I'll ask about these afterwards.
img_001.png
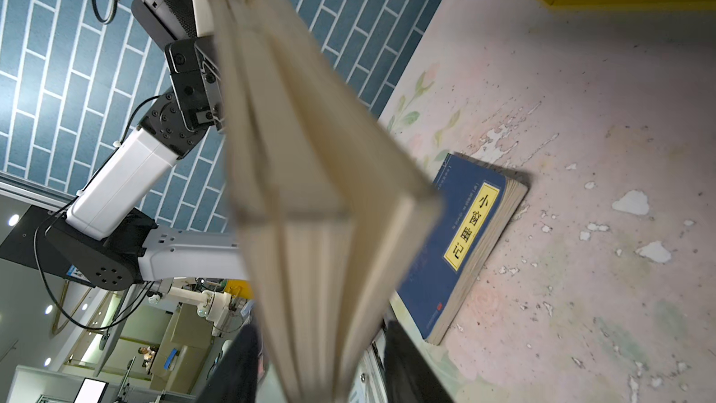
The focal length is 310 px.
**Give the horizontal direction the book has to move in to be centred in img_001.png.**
Left

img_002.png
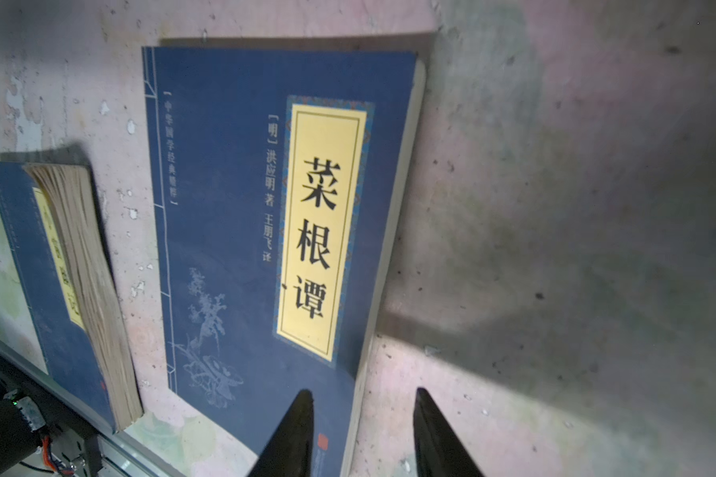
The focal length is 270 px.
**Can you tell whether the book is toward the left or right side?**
Left

